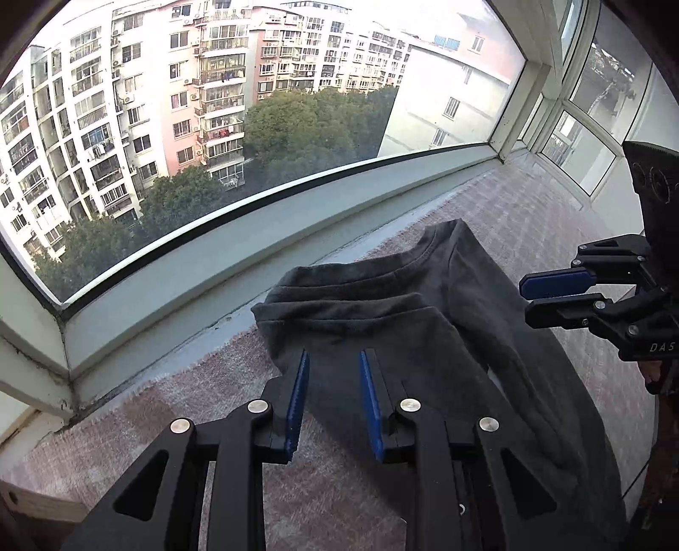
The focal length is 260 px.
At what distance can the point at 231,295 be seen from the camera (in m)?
0.17

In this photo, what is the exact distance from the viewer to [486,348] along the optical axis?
6.65 inches

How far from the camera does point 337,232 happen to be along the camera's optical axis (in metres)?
0.22

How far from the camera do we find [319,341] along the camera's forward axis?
0.520ft

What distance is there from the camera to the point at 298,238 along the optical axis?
0.20 m

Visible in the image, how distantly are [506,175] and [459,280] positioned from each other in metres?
0.43

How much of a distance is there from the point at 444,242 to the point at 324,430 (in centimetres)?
18.8

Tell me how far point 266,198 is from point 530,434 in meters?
0.29

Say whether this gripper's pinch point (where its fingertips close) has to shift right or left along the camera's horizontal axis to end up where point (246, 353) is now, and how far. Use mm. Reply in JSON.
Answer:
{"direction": "left", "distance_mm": 54}

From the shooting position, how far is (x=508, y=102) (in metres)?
0.41

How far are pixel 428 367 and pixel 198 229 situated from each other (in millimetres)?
189

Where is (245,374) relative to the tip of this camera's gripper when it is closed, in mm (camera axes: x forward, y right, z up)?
(11, -53, -17)

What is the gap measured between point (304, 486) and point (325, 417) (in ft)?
0.14

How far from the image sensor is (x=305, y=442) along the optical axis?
12.6cm

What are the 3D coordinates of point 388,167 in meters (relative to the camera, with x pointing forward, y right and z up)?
(0.290, 0.063, 0.144)

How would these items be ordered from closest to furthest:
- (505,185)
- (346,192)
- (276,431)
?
(276,431) < (346,192) < (505,185)

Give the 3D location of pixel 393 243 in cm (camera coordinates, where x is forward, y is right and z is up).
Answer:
(22.3, 4.9, 3.8)

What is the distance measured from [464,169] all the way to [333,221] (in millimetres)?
304

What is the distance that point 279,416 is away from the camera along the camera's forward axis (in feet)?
0.24

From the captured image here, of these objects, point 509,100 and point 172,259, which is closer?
point 172,259

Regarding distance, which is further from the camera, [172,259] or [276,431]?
[172,259]

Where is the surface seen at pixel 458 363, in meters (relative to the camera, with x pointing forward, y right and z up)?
(0.149, 0.078, -0.049)

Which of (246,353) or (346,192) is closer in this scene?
(246,353)

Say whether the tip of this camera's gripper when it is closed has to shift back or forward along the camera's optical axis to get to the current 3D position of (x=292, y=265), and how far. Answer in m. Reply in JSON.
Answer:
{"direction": "forward", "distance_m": 0.062}

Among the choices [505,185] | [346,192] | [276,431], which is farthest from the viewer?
[505,185]

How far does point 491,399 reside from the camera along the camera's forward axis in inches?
5.49

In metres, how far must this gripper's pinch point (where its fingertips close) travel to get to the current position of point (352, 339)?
0.03
